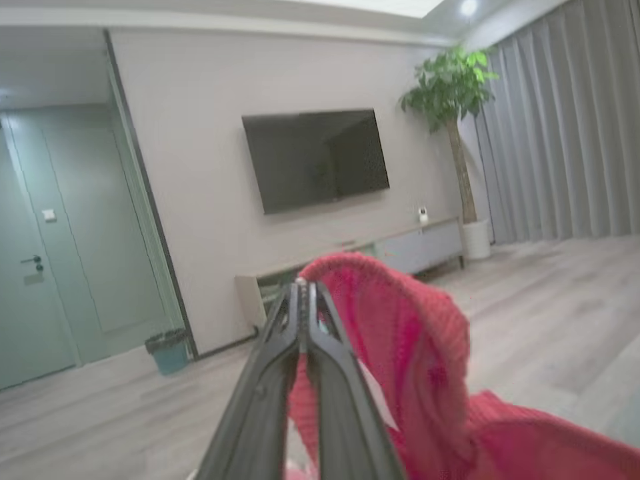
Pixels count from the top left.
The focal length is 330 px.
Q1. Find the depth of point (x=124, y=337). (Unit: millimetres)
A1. 2750 mm

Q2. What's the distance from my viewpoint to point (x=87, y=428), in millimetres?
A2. 1482 mm

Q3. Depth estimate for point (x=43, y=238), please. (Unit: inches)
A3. 99.1 in

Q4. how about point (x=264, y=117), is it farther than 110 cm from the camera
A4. yes

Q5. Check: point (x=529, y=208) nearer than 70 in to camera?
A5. no

